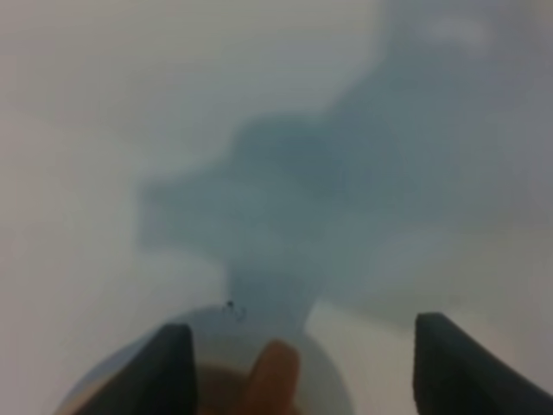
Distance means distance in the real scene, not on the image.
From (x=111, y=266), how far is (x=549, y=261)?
0.151 meters

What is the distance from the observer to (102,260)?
7.18 inches

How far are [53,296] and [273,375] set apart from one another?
0.081 metres

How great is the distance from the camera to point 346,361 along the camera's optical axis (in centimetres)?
18.1

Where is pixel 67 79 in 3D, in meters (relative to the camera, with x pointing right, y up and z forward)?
(-0.072, 0.046, 0.184)

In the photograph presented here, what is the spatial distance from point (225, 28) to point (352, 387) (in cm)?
13.2

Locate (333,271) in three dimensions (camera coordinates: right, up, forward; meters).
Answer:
(0.021, -0.021, 0.182)

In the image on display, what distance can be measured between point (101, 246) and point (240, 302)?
0.171ft

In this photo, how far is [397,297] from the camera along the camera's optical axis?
0.595ft

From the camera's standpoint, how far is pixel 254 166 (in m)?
0.183

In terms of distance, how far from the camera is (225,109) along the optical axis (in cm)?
18.3

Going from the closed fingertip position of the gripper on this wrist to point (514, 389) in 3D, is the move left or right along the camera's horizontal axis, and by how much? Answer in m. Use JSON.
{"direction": "right", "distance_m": 0.039}

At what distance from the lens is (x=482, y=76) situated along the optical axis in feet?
0.597

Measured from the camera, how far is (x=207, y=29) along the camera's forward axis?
0.602 feet

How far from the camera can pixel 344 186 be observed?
18.2 centimetres

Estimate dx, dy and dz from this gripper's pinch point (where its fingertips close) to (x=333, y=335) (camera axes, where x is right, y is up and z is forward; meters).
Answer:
(0.016, -0.013, 0.062)

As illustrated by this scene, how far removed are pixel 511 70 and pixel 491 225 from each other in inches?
2.12

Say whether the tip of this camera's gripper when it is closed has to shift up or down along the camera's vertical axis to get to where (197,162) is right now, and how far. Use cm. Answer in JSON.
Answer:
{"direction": "up", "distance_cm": 4.8}

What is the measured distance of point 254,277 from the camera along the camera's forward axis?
182 millimetres

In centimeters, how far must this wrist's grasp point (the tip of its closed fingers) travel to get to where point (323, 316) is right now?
6.3

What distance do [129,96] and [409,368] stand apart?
0.446ft

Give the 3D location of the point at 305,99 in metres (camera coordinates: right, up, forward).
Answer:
(0.011, 0.039, 0.183)
